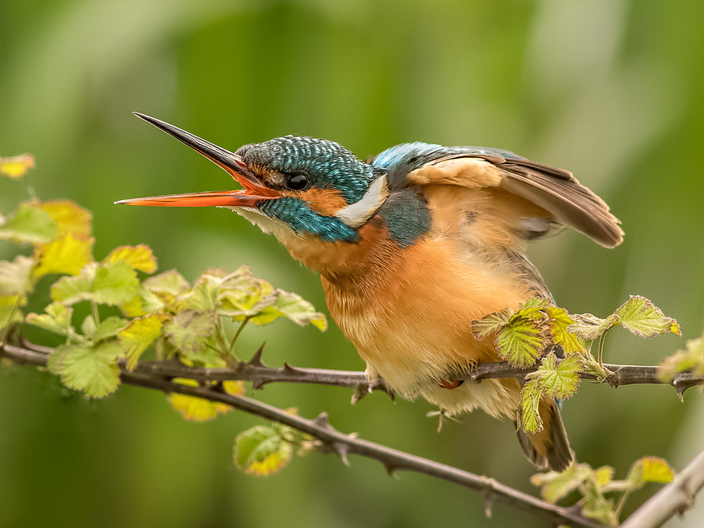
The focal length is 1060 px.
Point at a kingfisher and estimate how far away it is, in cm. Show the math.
Location: (415, 251)
Edge pixels: (136, 113), (572, 453)
Apparent size = √((572 − 136)² + (453 − 113)²) = 553 px
True size ≈ 15.9 cm
Distance = focal length × true size ÷ apparent size = 1060 × 15.9 ÷ 553 = 30.5 cm
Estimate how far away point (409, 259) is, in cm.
30.1
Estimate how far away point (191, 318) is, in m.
0.28
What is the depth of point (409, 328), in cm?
30.0
